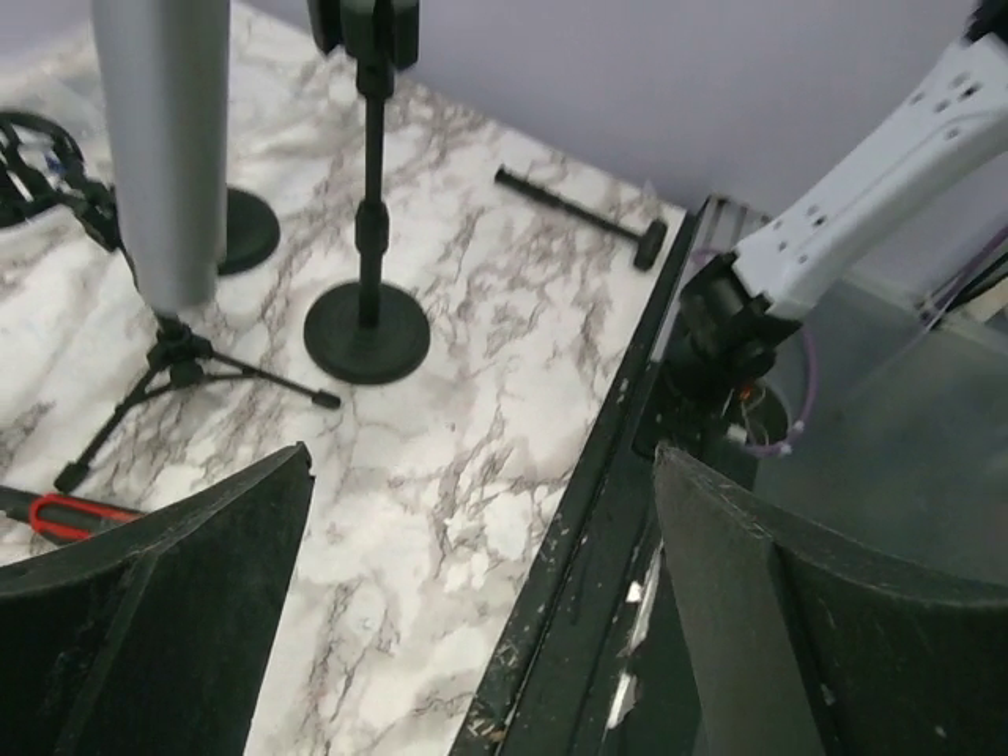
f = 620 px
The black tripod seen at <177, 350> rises 0.084m from the work surface.
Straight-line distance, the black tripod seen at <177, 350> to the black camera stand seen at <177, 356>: 0.005m.
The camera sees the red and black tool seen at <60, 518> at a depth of 0.403m.
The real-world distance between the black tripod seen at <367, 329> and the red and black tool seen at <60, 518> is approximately 0.259m.
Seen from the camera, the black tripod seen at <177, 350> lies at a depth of 0.432m.
